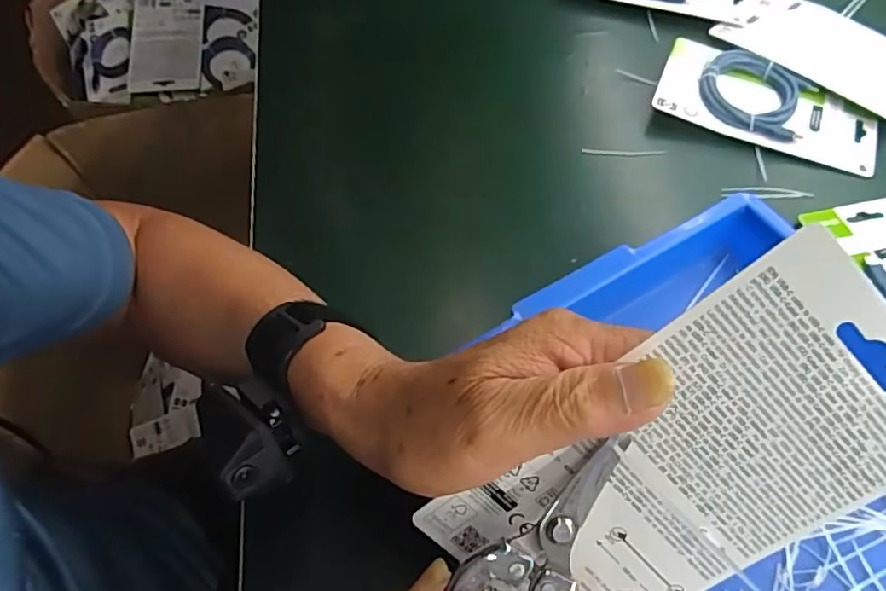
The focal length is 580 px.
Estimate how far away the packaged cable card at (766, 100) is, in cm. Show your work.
Edges: (662, 70), (877, 139)
Actual size: about 18.9 cm
Size in the image = sqrt((877 - 662)^2 + (139 - 70)^2) = 226 px
Depth = focal length * actual size / size in the image = 580 * 18.9 / 226 = 48.5 cm
